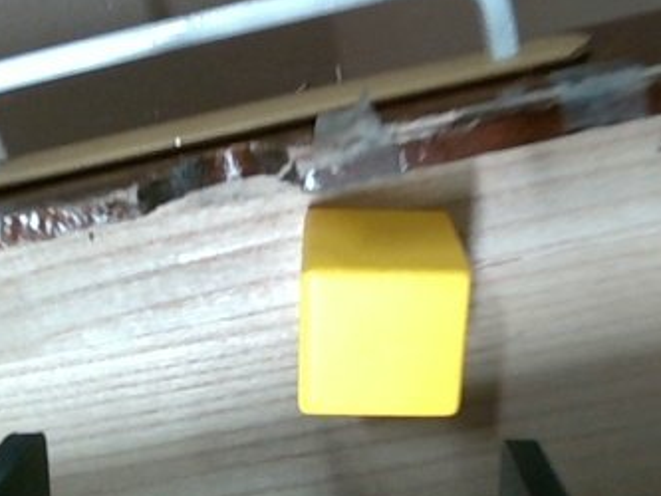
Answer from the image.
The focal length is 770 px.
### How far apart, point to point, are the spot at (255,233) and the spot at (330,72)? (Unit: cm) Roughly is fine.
~13 cm.

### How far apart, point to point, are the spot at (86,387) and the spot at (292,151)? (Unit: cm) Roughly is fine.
~15 cm.

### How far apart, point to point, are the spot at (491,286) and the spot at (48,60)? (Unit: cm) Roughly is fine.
~16 cm.

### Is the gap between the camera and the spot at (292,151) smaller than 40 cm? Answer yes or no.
Yes.

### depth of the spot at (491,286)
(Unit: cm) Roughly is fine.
~27 cm.

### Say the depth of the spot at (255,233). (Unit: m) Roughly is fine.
~0.26 m.

